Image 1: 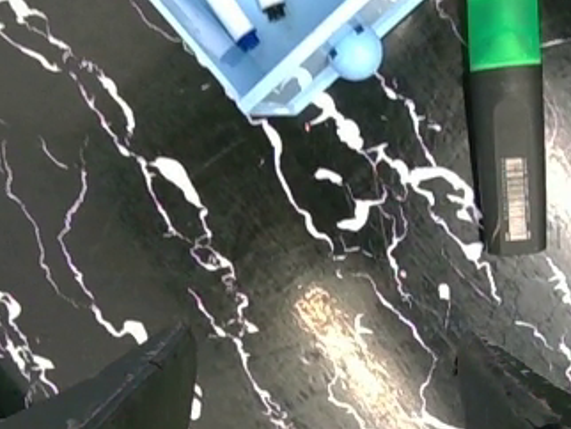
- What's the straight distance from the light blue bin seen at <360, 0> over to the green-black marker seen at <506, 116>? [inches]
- The 3D distance between the light blue bin seen at <360, 0> and the green-black marker seen at <506, 116> comes to 3.4 inches.
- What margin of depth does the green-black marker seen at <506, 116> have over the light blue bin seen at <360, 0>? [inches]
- The additional distance from the camera to the green-black marker seen at <506, 116>, beyond the light blue bin seen at <360, 0>, is 2.2 inches.
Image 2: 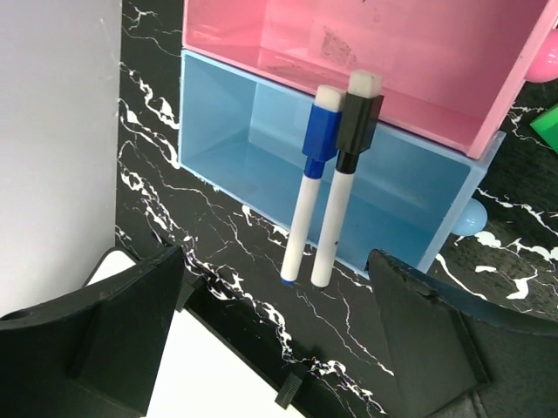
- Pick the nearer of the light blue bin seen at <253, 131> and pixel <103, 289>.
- Measured from the camera, the closer of the light blue bin seen at <253, 131> and pixel <103, 289> is pixel <103, 289>.
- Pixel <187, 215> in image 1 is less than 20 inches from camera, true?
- yep
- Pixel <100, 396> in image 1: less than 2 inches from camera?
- nope
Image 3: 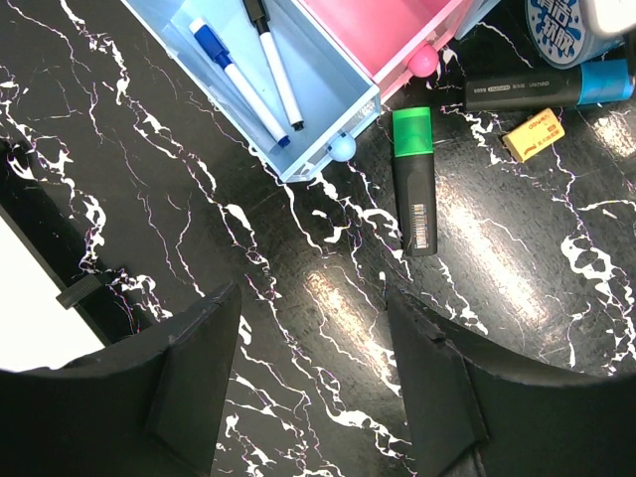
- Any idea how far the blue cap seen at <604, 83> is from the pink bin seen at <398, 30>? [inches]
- The distance separating the blue cap seen at <604, 83> and the pink bin seen at <398, 30> is roughly 5.5 inches.
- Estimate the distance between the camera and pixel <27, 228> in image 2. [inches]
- Pixel <27, 228> in image 2 has a depth from the camera of 14.4 inches.
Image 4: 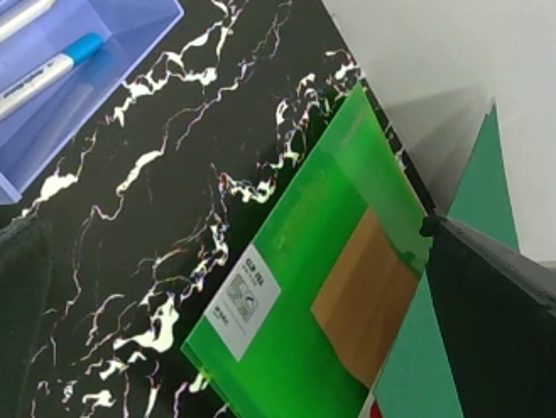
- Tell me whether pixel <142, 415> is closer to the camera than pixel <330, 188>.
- yep
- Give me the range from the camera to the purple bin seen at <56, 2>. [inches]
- The distance between the lens and the purple bin seen at <56, 2> is 16.0 inches.
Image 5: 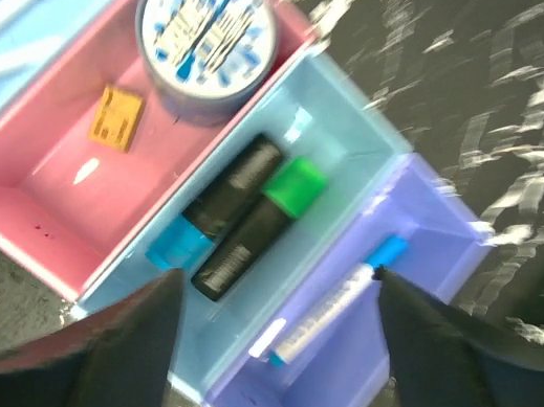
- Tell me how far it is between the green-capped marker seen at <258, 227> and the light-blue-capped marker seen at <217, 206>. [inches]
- Measured point to point, the green-capped marker seen at <258, 227> and the light-blue-capped marker seen at <217, 206> are 1.1 inches apart.
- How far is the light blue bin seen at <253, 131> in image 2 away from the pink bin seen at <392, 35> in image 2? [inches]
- A straight line from the light blue bin seen at <253, 131> in image 2 to the pink bin seen at <392, 35> in image 2 would be 4.8 inches long.
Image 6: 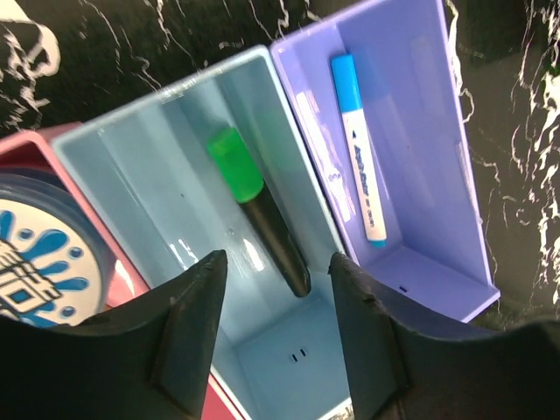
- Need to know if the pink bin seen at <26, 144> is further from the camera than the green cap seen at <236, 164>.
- nope
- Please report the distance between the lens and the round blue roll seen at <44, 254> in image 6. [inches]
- The camera depth at the round blue roll seen at <44, 254> in image 6 is 4.1 inches.
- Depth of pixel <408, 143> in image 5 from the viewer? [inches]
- Pixel <408, 143> in image 5 appears at a camera distance of 11.7 inches.
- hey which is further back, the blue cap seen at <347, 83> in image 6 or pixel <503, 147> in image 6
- As for the blue cap seen at <347, 83> in image 6 and pixel <503, 147> in image 6, the farther away is pixel <503, 147> in image 6.
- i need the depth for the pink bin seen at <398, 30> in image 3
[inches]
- From the lens, the pink bin seen at <398, 30> in image 3 is about 10.8 inches away.
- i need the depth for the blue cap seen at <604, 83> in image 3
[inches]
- The distance from the camera to the blue cap seen at <604, 83> in image 3 is 9.9 inches.
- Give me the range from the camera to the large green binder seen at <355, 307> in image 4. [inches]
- The large green binder seen at <355, 307> in image 4 is at a depth of 24.3 inches.
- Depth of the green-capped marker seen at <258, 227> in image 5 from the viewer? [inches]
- The range from the camera to the green-capped marker seen at <258, 227> in image 5 is 10.0 inches.
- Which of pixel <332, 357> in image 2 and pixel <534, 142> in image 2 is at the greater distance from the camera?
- Out of pixel <332, 357> in image 2 and pixel <534, 142> in image 2, the one further from the camera is pixel <332, 357> in image 2.
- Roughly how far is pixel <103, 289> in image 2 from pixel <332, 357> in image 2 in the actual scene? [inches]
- As the crow flies, pixel <103, 289> in image 2 to pixel <332, 357> in image 2 is 9.9 inches.
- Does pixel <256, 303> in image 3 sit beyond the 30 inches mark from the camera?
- nope
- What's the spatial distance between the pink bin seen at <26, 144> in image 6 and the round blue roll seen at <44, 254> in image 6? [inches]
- The distance of the pink bin seen at <26, 144> in image 6 from the round blue roll seen at <44, 254> in image 6 is about 1.3 inches.
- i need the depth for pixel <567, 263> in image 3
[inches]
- The camera is separated from pixel <567, 263> in image 3 by 11.1 inches.
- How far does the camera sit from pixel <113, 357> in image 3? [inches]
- The camera depth at pixel <113, 357> in image 3 is 3.0 inches.
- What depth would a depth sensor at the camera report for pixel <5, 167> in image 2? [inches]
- Measured from the camera, pixel <5, 167> in image 2 is 12.5 inches away.
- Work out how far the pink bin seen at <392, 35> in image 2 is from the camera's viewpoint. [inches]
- The pink bin seen at <392, 35> in image 2 appears at a camera distance of 7.5 inches.
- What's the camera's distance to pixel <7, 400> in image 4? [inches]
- From where the picture was taken, pixel <7, 400> in image 4 is about 4.9 inches away.
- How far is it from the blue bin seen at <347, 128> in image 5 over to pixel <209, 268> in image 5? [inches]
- Going straight from the blue bin seen at <347, 128> in image 5 to pixel <209, 268> in image 5 covers 4.7 inches.
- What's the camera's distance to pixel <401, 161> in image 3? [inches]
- Pixel <401, 161> in image 3 sits 10.9 inches from the camera.
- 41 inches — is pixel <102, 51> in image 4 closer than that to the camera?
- yep
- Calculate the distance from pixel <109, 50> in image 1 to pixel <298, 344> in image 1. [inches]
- The 3D distance between pixel <109, 50> in image 1 and pixel <298, 344> in image 1 comes to 5.8 inches.
